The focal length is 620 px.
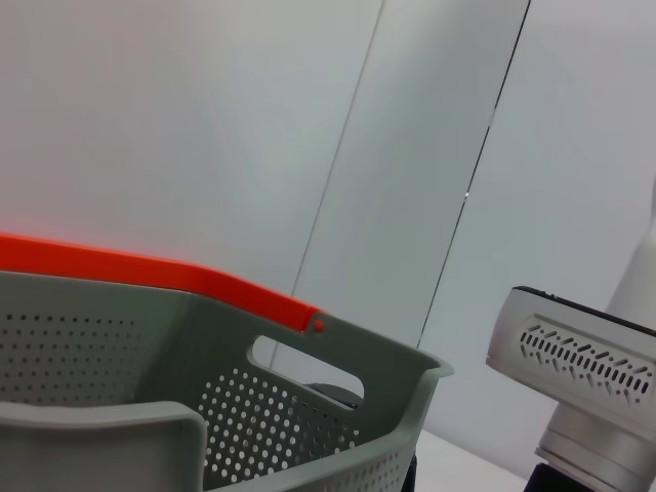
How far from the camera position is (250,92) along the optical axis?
566mm

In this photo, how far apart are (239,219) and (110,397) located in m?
0.199

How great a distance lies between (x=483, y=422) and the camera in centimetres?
94.4

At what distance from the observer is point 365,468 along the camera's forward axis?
32.8 centimetres

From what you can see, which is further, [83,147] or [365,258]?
[365,258]

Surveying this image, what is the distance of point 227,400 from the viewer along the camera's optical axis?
522 millimetres

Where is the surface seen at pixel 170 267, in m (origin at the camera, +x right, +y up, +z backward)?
(-0.123, -0.015, -0.514)

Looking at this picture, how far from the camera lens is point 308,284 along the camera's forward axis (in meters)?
0.737

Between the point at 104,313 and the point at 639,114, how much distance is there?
77.6 cm

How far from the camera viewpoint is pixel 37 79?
0.404 metres

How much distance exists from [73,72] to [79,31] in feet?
0.088

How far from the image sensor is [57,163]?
43.2 centimetres

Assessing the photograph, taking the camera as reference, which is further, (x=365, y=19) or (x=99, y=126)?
(x=365, y=19)

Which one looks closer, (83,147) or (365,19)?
(83,147)

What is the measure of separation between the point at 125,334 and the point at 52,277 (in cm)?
8.4

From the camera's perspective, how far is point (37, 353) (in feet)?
1.441

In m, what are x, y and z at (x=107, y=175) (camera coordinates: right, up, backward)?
(-0.159, 0.055, -0.466)

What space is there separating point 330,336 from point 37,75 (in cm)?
27.5

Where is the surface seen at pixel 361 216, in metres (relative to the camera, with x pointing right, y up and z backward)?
(0.052, 0.042, -0.801)

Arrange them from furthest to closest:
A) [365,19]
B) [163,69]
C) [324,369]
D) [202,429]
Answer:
[324,369], [365,19], [163,69], [202,429]

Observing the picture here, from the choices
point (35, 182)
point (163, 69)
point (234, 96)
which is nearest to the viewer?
point (35, 182)

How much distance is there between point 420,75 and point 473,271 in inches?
12.79

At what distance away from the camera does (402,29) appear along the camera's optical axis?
75.1cm
